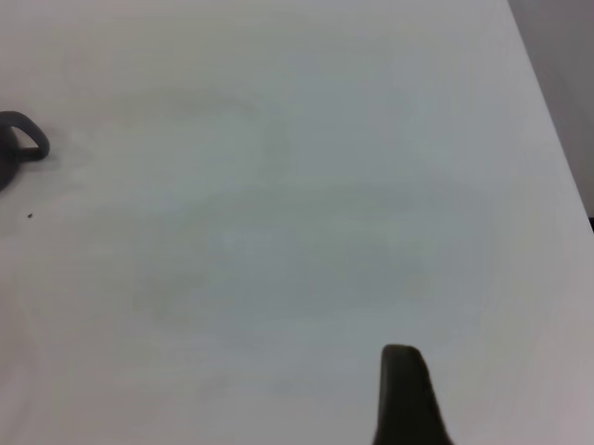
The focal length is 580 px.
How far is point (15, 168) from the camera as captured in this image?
1.865 feet

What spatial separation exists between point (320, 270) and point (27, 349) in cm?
25.5

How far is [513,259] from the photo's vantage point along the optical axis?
1.716 feet

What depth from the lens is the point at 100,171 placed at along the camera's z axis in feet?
1.87

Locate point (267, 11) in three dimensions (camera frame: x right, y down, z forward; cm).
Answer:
(-3.5, -24.6, 68.0)

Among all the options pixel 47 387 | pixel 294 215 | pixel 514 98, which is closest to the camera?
pixel 47 387

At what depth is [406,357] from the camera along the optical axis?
115 millimetres

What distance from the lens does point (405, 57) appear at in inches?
25.33

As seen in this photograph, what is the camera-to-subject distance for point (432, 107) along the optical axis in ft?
2.00

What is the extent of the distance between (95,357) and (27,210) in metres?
0.17

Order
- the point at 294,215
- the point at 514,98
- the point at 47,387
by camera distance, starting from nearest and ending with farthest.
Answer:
the point at 47,387, the point at 294,215, the point at 514,98

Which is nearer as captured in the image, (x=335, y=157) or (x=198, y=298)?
(x=198, y=298)

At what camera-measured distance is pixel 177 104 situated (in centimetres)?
61.1

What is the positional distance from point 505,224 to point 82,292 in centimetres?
38.6

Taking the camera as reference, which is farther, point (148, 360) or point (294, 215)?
point (294, 215)

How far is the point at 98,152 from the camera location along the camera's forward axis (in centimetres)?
58.1

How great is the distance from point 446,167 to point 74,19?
0.45 m

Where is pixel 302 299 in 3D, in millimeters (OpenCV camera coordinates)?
(5, 68, 502)

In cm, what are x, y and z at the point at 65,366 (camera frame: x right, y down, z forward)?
(-18.9, 11.8, 47.4)

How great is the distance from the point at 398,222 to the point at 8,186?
375 millimetres

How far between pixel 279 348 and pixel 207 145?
224 mm

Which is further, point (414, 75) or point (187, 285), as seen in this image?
point (414, 75)

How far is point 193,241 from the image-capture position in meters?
0.53
